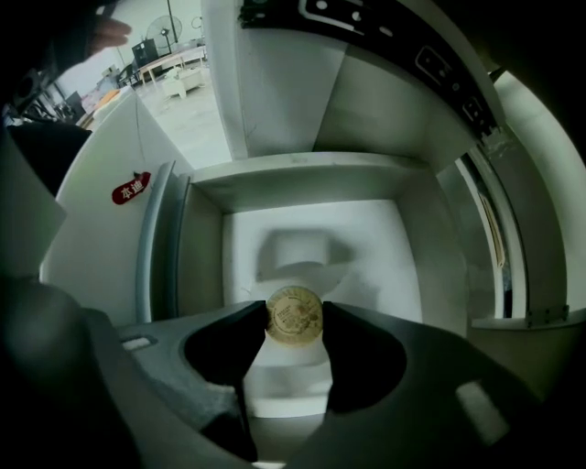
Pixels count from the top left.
depth from camera for the surface at (297, 338)
Measure in m. A rough figure will do. Return JSON.
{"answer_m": 0.09}

Checking: how far is the surface at (244, 313) from my camera right now, in m? A rough figure will do. Return JSON.
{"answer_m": 0.07}

Camera-to-surface at (296, 303) range, in m? A rough figure will do. Return JSON.
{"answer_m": 0.10}

